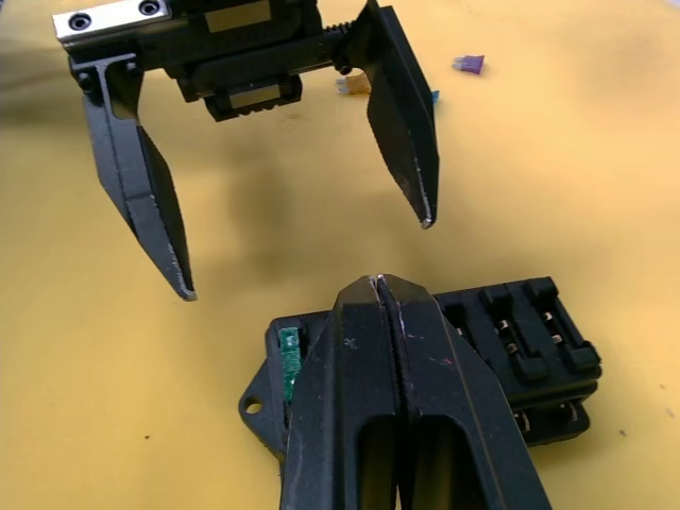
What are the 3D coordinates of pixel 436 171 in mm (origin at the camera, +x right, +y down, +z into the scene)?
(32, -27, 137)

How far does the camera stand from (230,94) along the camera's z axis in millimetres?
150

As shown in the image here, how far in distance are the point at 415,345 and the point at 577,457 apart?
0.094 metres

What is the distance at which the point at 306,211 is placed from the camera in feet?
0.600

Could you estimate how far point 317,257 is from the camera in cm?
16.7

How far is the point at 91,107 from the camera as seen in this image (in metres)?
0.119

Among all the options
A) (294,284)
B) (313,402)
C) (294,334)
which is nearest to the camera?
(313,402)

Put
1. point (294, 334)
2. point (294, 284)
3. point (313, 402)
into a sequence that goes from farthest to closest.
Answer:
1. point (294, 284)
2. point (294, 334)
3. point (313, 402)

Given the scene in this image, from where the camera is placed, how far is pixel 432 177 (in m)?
0.137

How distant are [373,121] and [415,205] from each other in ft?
0.138

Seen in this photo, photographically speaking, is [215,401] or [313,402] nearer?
[313,402]

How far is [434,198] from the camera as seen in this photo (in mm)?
138

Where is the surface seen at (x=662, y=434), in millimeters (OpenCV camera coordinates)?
(101, 56, 130)

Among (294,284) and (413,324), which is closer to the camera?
(413,324)

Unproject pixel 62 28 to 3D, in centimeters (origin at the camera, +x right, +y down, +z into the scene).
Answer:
(-7.9, -6.4, 11.8)

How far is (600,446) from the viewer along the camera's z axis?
0.416 feet

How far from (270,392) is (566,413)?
0.089 metres

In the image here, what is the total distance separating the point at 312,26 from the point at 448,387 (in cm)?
12.8

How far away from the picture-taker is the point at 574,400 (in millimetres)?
124

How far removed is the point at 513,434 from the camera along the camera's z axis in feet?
0.193

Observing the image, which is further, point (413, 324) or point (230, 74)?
point (230, 74)

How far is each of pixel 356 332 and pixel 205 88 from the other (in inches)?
4.56
